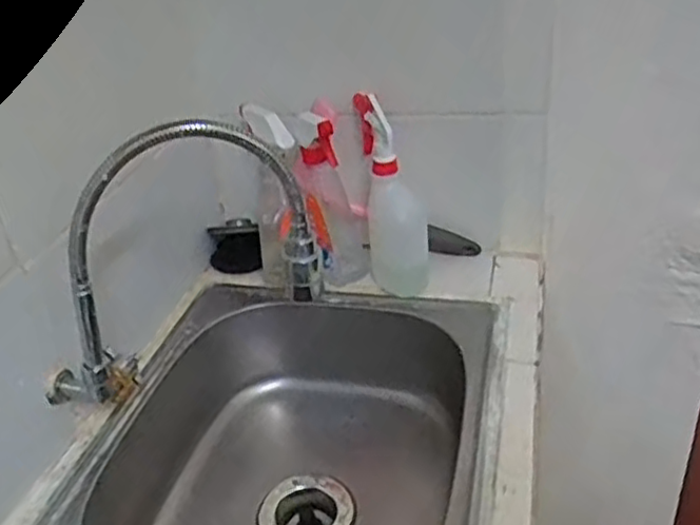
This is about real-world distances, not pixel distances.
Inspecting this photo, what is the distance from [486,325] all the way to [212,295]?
1.190 feet

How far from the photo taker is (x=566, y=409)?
1.138 meters

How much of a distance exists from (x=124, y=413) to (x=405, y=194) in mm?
406

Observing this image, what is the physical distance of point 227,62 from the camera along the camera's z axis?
0.967 meters

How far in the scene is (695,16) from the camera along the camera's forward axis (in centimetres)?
64.7

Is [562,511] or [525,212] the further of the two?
[562,511]

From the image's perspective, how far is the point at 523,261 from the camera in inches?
37.85

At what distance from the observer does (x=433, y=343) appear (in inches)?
34.36

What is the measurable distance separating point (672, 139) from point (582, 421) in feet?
1.608

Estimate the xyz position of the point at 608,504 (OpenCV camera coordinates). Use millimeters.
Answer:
(446, 417, 1224)

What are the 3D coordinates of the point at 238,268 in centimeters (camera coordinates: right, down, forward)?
(-15.7, 0.8, 100.5)

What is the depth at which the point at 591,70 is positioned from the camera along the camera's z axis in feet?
2.864

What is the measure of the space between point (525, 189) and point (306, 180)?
28.8 centimetres

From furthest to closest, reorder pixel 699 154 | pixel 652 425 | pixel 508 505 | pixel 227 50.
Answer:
pixel 652 425 → pixel 227 50 → pixel 699 154 → pixel 508 505

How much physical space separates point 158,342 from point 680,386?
0.743m

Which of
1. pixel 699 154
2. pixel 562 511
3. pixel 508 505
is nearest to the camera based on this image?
pixel 508 505

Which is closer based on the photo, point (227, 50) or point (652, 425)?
point (227, 50)

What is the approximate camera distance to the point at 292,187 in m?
0.643

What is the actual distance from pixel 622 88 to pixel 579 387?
47.0 cm

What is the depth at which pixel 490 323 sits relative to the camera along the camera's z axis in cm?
85.2

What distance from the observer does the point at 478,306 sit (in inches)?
34.59

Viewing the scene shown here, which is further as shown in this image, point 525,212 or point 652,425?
point 652,425

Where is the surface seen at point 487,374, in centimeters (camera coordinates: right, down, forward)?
(15.0, 12.2, 77.4)
